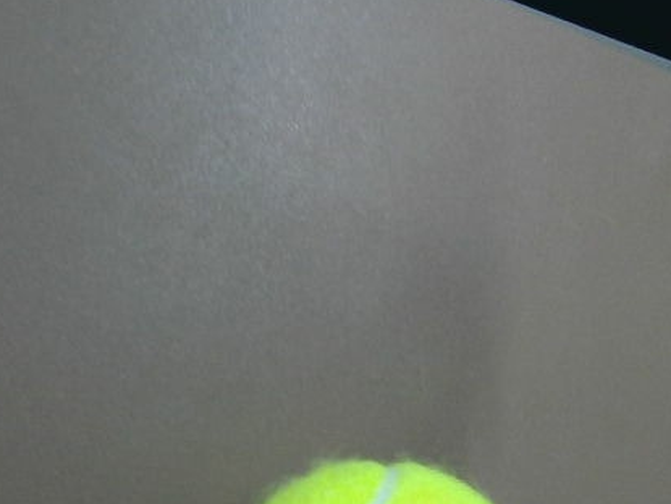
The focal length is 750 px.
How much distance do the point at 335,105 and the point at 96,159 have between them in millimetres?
70

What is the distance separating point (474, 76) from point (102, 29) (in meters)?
0.112

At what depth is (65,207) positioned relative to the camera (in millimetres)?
188

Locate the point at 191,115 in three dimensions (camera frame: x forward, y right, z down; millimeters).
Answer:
(203, -39, -37)

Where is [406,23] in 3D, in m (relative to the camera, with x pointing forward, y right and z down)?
(0.231, 0.022, -0.071)

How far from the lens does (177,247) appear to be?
7.67 inches

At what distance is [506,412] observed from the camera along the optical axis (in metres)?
0.215

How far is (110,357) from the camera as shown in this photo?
0.605 feet

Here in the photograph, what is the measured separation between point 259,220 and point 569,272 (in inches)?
3.84

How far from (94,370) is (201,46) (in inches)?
3.68

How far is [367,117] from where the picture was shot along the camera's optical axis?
0.722ft

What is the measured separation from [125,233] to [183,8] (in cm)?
6.7

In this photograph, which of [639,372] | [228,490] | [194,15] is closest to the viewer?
[228,490]

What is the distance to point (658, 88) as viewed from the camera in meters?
0.257

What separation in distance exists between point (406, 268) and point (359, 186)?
0.027 m

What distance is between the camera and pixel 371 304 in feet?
0.684

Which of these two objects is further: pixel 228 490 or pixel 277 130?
pixel 277 130

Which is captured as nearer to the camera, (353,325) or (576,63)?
(353,325)

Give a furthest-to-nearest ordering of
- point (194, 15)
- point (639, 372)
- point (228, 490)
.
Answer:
point (639, 372) > point (194, 15) > point (228, 490)

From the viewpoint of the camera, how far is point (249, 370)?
195 millimetres

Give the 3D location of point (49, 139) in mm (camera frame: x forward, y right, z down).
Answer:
(190, -74, -29)

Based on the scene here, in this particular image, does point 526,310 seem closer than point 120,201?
No

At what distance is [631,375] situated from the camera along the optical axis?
0.229 m
